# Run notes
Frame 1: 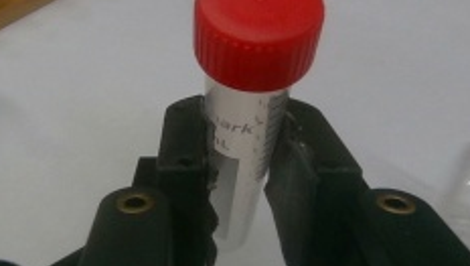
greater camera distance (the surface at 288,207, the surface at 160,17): surface at 160,17
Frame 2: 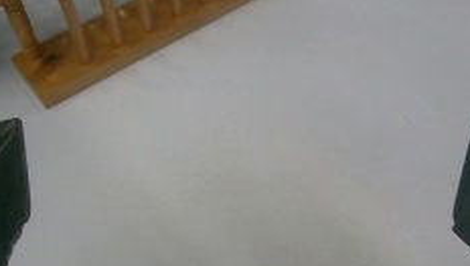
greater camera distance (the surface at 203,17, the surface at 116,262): surface at 203,17
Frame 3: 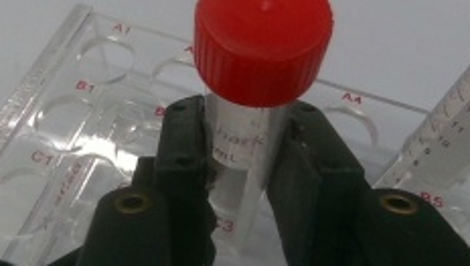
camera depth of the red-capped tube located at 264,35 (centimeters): 5.5
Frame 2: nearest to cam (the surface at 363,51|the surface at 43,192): surface at 43,192
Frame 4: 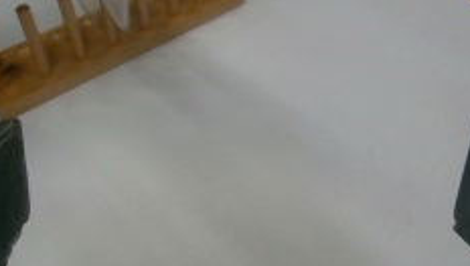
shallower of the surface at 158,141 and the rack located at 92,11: surface at 158,141
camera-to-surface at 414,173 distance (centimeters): 28.5
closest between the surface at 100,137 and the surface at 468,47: surface at 100,137
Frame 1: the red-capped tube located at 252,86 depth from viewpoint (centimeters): 6.1
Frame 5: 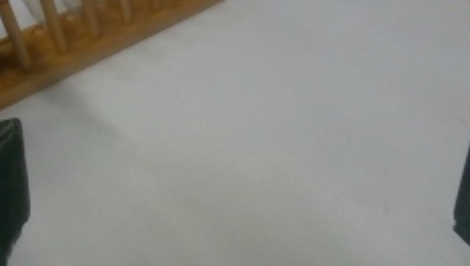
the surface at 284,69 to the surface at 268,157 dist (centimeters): 8.9
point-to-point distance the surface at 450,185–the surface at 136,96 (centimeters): 21.6
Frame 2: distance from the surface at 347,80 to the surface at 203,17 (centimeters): 13.8
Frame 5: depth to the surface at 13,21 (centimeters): 29.6
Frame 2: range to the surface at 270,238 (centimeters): 24.7
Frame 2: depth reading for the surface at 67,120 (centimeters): 31.8
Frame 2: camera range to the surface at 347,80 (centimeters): 33.4
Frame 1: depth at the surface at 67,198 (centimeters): 23.6
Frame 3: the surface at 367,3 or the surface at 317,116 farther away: surface at 367,3
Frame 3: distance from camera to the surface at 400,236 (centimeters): 6.6
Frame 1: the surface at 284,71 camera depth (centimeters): 5.9
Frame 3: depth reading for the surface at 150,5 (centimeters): 23.4
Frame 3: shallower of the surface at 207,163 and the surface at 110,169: surface at 207,163
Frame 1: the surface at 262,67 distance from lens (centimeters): 5.7
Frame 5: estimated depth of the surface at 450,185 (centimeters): 27.5
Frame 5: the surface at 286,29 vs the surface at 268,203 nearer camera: surface at 268,203
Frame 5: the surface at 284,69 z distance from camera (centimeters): 34.7
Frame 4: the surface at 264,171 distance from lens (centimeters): 28.6
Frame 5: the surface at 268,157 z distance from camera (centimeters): 28.9
